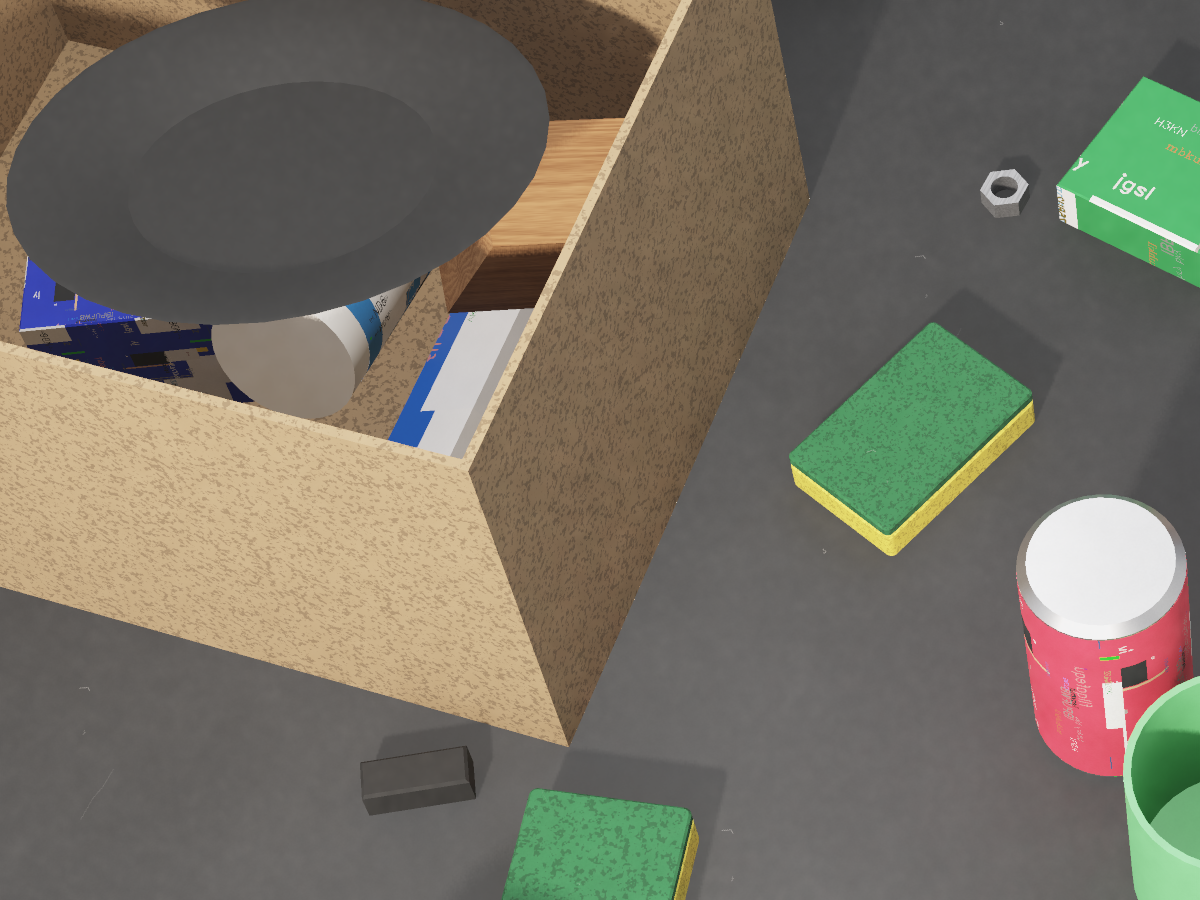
| point-to-point distance the block located at (417, 780)–the plate located at (277, 159) | 0.27 meters. |
| measured distance the sponge located at (912, 438) to the nut located at (1005, 183) | 0.16 meters. |
| line length the point at (657, 147) to the point at (179, 621) | 0.31 meters. |
| the block located at (417, 780) depth | 1.50 meters. |
| the plate located at (277, 159) depth value | 1.51 meters. |
| the point at (1075, 510) to the point at (918, 796) dist | 0.15 meters. |
